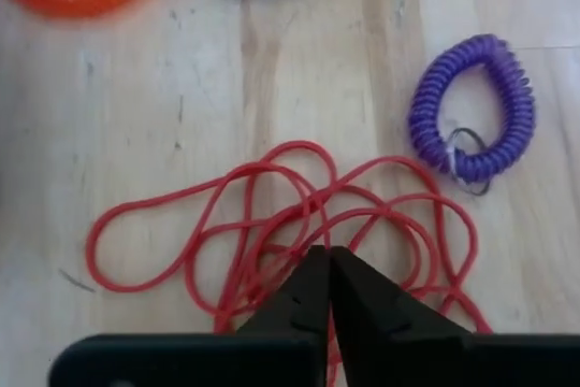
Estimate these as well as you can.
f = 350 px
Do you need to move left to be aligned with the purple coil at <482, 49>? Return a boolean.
false
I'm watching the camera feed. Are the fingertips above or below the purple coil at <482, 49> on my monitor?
Below.
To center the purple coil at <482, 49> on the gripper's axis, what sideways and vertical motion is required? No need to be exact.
6 centimeters to the right; 6 centimeters up.
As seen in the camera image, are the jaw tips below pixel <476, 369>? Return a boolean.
False.
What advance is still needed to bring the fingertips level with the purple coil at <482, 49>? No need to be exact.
About 5 centimeters.
